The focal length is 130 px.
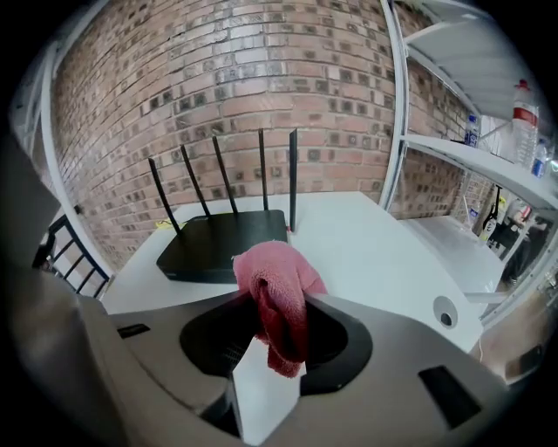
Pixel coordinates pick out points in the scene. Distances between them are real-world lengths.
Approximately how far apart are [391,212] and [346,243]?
0.60m

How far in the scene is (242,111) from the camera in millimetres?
362

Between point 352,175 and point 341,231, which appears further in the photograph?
point 352,175

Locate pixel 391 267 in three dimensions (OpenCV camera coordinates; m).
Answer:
(0.230, 0.090, 0.211)

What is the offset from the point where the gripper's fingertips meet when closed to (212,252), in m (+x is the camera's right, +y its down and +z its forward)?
(-0.110, -0.001, 0.109)

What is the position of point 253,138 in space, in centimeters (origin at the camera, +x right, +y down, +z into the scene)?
(-9.0, -30.1, 41.6)

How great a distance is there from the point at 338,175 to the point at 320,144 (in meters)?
0.15

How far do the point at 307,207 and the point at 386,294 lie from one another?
32.6cm

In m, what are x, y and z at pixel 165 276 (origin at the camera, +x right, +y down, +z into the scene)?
(-0.243, 0.114, 0.219)

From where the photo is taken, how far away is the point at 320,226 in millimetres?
339

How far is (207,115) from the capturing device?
1.171 feet

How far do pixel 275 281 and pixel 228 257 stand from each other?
150 millimetres

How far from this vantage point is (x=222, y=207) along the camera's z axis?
1.550ft

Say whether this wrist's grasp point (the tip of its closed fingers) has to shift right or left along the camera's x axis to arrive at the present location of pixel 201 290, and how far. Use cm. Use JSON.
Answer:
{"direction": "left", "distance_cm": 13.0}

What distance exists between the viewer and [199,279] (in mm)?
199

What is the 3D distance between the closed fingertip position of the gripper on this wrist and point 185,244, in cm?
22.6

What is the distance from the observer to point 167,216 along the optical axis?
57.0 cm

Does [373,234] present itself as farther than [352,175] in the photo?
No

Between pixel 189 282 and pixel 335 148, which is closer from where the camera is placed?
pixel 189 282

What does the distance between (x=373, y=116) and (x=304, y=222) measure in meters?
0.51

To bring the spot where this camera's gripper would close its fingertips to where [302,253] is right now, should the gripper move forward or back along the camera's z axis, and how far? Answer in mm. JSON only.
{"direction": "forward", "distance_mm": 159}

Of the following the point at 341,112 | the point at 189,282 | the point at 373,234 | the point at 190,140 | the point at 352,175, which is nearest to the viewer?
the point at 189,282

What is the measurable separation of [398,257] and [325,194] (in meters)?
0.36

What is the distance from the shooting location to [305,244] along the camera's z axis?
0.29 meters

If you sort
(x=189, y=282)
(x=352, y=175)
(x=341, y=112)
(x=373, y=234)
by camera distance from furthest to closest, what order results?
(x=352, y=175) → (x=341, y=112) → (x=373, y=234) → (x=189, y=282)

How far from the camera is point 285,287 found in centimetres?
7.7

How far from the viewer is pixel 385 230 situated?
30.4cm
